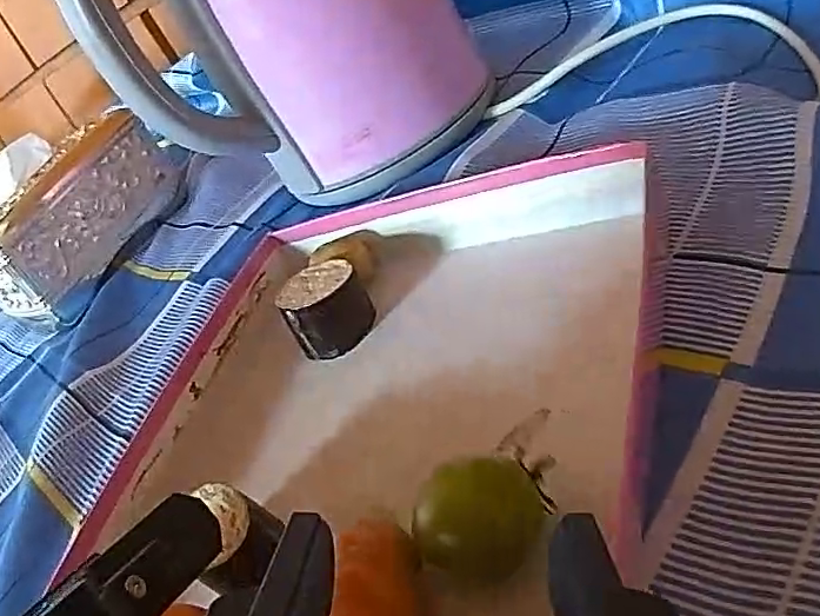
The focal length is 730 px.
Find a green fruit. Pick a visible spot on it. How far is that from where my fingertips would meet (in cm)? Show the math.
Where the fingertips would meet: at (444, 537), depth ≈ 12.9 cm
Green fruit: at (477, 507), depth ≈ 17.1 cm
Ahead = object depth - fingertip depth = 17.1 - 12.9 = 4.2 cm
Right of the fingertips ≈ 0.8 cm
Down from the fingertips ≈ 0.4 cm
Straight-line distance = √(ahead² + right² + down²) = √(4.2² + 0.8² + 0.4²) = 4.3 cm
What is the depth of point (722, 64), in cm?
32.4
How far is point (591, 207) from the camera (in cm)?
27.2
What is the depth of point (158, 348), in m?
0.390
